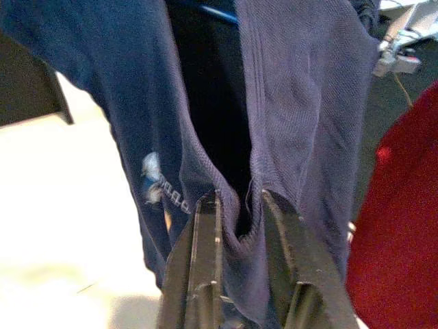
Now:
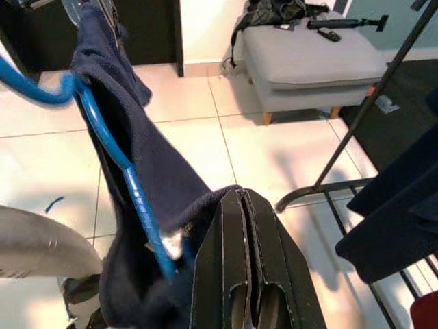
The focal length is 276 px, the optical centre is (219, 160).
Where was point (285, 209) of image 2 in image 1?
hidden
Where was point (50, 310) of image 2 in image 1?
out of view
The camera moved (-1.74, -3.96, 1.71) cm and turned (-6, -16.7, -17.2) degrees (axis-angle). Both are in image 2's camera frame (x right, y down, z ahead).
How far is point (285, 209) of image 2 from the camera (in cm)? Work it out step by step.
Match in image 1: hidden, so can't triangulate
Depth: about 100.5 cm
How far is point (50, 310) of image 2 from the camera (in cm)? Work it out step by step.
Match in image 1: out of view, so can't triangulate
Depth: about 80.1 cm
